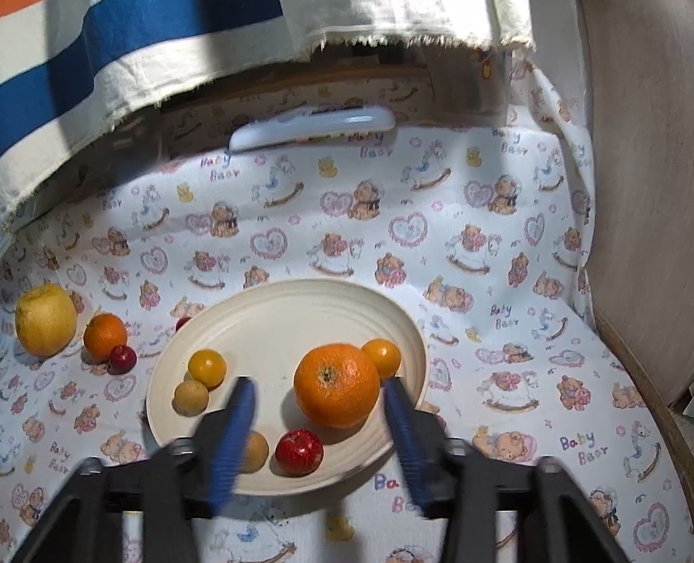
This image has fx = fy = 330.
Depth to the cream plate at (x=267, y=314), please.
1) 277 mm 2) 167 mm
1
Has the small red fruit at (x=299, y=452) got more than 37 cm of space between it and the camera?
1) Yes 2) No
2
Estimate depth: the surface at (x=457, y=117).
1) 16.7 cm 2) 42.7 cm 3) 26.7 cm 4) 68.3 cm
3
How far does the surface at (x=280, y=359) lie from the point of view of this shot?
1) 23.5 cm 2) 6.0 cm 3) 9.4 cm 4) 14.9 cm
1
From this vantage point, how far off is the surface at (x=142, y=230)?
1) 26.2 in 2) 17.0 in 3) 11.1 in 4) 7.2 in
3
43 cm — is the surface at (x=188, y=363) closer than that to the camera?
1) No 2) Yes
2
